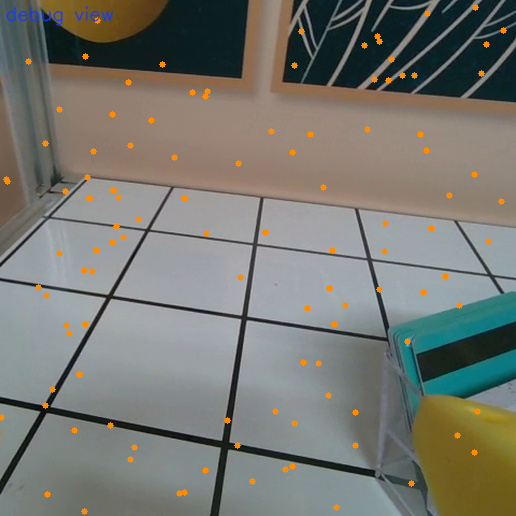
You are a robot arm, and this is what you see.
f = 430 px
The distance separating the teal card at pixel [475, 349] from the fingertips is 158mm.
